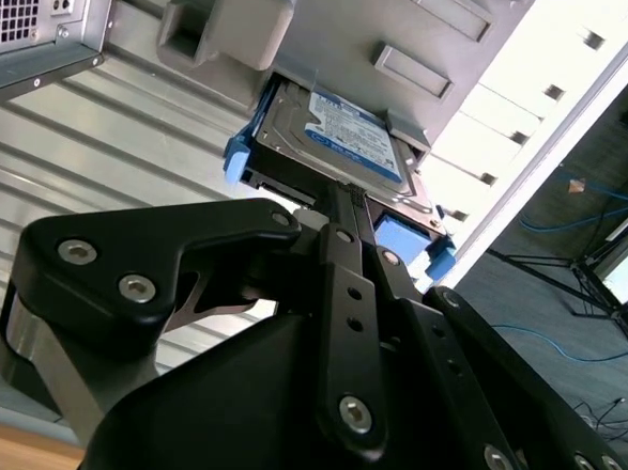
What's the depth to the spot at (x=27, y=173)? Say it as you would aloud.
Thirty-six centimetres
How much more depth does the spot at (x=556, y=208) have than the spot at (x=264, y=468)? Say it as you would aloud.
One hundred twenty-two centimetres
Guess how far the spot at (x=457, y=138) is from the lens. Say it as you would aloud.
Thirty-four centimetres
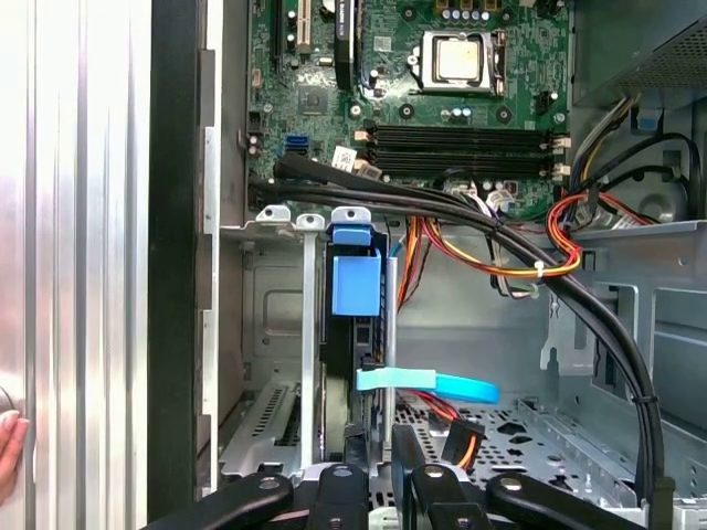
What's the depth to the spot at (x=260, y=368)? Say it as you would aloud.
Thirty-five centimetres
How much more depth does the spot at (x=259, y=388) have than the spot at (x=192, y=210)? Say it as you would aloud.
Seventeen centimetres
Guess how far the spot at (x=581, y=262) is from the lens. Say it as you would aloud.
Thirty-one centimetres
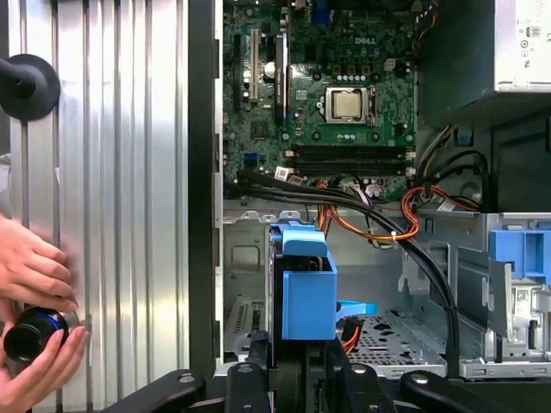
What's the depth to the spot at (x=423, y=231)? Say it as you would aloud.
Forty-one centimetres
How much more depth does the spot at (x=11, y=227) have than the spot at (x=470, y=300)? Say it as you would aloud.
Ten centimetres
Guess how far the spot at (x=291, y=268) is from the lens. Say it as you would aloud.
Thirteen centimetres
